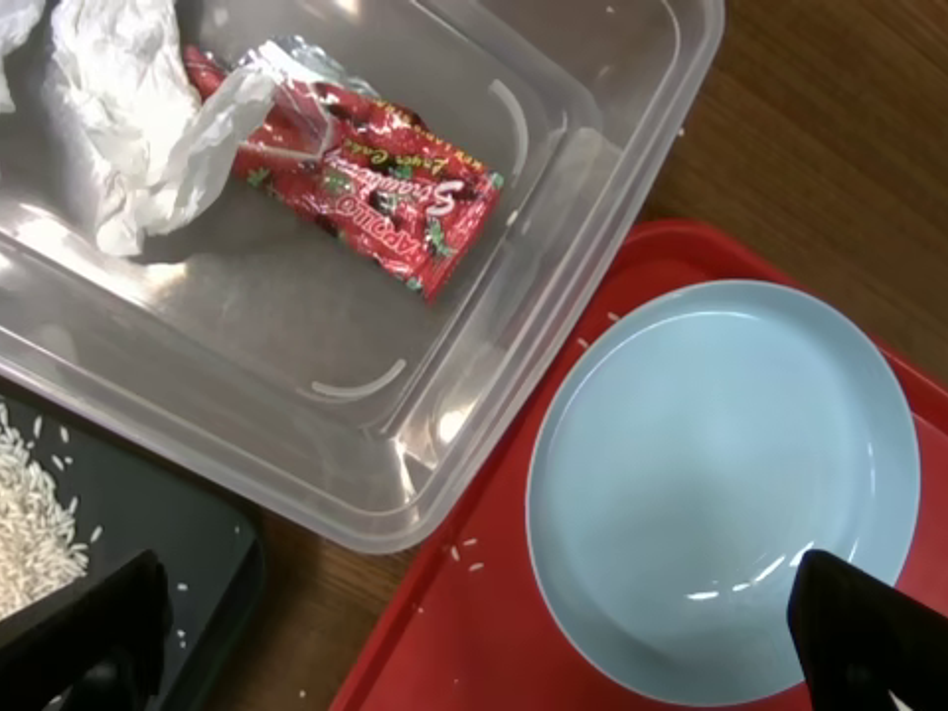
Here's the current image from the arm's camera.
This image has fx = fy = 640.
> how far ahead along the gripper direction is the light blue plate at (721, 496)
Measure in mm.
Ignoring sideways offset, the light blue plate at (721, 496) is ahead of the fingertips along the gripper's axis by 166 millimetres.
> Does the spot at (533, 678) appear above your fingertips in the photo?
No.
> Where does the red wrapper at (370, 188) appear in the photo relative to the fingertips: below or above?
In the photo, the red wrapper at (370, 188) is above the fingertips.
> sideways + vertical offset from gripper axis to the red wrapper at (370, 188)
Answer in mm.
To center the red wrapper at (370, 188) on the tool axis, the gripper moves 42 millimetres to the left and 24 millimetres up.
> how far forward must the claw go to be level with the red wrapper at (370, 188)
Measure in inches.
To be level with the red wrapper at (370, 188), the gripper must still advance 6.7 inches.
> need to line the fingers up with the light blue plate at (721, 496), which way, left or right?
To reach the light blue plate at (721, 496), the hand has to go right.
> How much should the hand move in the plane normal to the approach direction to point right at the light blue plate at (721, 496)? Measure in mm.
To center the light blue plate at (721, 496) on the tool axis, the gripper moves 109 millimetres to the right and 115 millimetres down.
